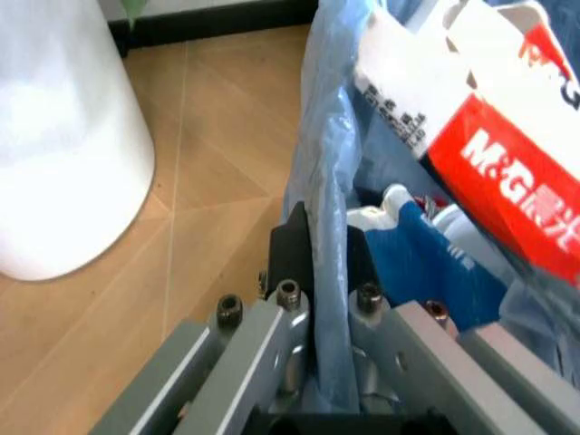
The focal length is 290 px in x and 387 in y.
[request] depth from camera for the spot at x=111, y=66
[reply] I'd say 46.2cm.
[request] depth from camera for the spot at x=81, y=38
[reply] I'd say 39.3cm.
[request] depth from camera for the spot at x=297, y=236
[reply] I'd say 11.7cm.
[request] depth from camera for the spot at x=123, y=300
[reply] I'd say 50.2cm.
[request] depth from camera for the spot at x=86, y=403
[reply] I'd say 43.3cm.
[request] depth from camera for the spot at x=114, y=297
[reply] I'd say 50.5cm.
